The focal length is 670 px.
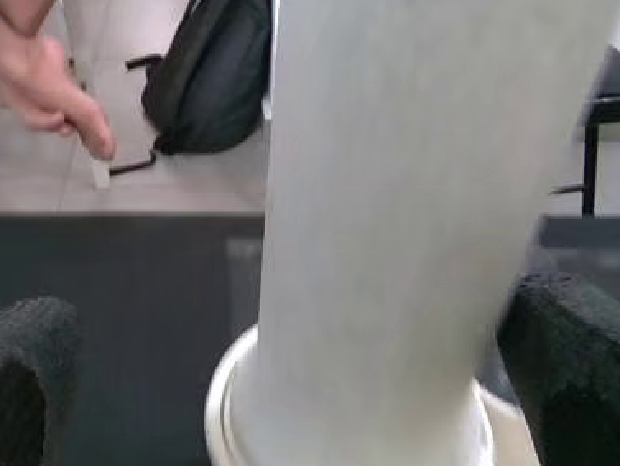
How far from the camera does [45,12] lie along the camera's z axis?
0.973 m

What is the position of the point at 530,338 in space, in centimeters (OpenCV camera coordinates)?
(3.0, 1.4, 9.4)

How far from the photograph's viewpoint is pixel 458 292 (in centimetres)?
7.8

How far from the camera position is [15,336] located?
78 mm

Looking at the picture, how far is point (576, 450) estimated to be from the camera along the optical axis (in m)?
0.082

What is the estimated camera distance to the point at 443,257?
0.249 ft

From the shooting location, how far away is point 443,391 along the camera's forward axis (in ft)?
0.289

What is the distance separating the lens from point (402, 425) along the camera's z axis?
0.091 meters

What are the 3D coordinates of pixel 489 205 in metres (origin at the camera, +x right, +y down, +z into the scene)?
(0.019, -0.003, 0.074)

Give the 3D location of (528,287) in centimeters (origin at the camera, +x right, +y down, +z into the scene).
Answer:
(3.0, 0.8, 9.6)

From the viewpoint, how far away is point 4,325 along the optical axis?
0.267ft

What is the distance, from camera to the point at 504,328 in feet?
0.331
